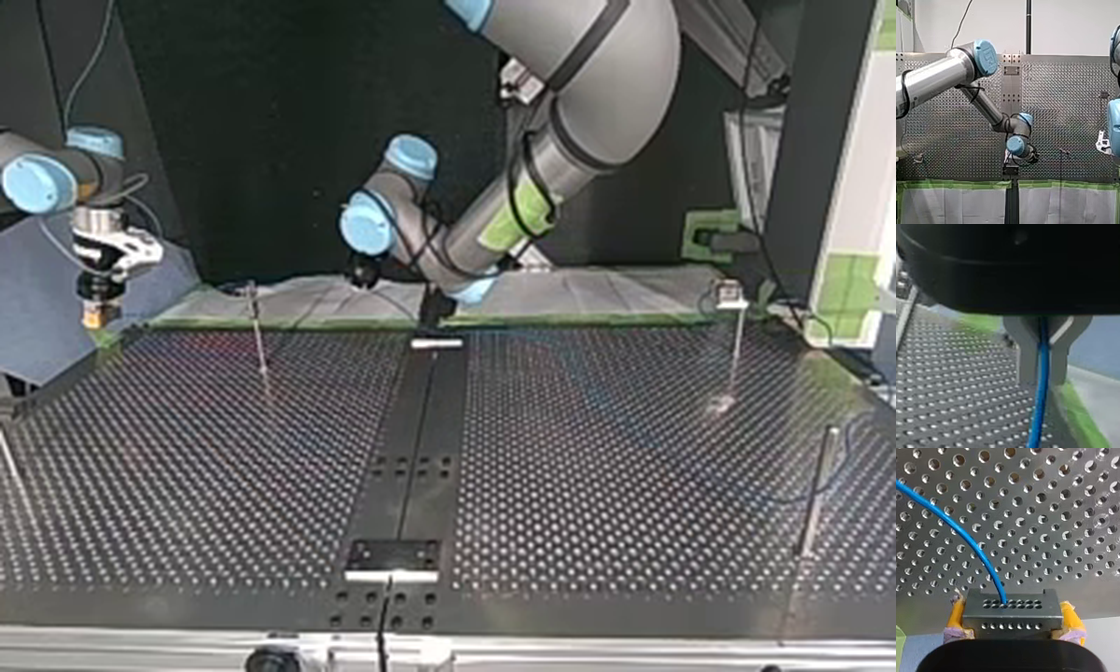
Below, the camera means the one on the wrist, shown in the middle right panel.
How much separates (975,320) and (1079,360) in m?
0.27

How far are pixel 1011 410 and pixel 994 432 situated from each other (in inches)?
2.57

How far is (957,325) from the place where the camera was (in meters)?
0.71

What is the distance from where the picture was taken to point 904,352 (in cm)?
52.8

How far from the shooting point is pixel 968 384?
1.676 ft

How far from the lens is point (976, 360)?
0.60m

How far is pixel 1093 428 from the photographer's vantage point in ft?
1.75

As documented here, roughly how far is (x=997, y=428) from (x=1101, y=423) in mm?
170

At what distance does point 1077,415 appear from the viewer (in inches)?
21.63

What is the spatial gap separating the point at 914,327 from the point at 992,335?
15.4 cm

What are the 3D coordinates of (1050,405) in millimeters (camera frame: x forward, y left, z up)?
(546, -48, -79)

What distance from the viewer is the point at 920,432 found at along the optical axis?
0.38 meters

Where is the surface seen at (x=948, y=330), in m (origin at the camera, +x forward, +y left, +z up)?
(0.677, 0.084, 0.008)

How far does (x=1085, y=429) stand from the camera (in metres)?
0.52

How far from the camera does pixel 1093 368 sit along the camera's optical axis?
0.94m

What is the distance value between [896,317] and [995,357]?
0.14m

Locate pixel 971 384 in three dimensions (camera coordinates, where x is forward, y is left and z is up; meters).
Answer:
(0.515, 0.038, -0.052)
